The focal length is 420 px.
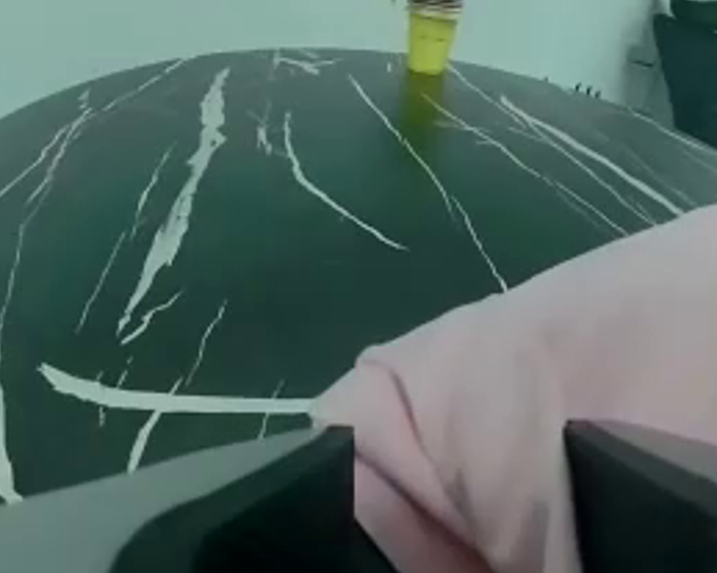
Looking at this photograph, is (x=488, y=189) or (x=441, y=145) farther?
(x=441, y=145)

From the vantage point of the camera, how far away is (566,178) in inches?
11.15

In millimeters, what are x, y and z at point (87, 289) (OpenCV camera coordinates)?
(-120, 4, 177)

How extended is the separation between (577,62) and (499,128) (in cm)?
116.7

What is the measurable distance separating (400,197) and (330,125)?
0.396ft

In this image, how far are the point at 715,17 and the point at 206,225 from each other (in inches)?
71.14

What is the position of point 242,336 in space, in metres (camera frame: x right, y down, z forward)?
(-0.045, 0.019, 0.164)

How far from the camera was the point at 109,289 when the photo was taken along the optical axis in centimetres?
17.9

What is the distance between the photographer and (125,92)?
367 millimetres

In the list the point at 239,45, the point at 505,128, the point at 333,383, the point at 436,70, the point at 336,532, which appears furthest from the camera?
the point at 239,45

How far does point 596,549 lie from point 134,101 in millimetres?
437

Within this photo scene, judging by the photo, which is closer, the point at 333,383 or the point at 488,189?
the point at 333,383

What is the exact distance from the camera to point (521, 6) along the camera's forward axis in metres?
0.947

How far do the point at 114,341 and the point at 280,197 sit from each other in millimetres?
120

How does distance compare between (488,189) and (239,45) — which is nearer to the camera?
(488,189)

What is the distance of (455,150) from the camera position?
30.7 cm

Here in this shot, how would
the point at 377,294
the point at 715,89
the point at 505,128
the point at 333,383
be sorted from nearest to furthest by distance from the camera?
1. the point at 333,383
2. the point at 377,294
3. the point at 505,128
4. the point at 715,89

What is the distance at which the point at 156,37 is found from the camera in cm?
65.6

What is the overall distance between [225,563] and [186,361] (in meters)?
0.109

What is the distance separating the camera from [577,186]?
10.84 inches

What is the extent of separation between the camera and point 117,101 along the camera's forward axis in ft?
1.148

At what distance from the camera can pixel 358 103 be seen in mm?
374

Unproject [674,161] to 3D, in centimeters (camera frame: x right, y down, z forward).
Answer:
(32.2, -12.3, 33.8)
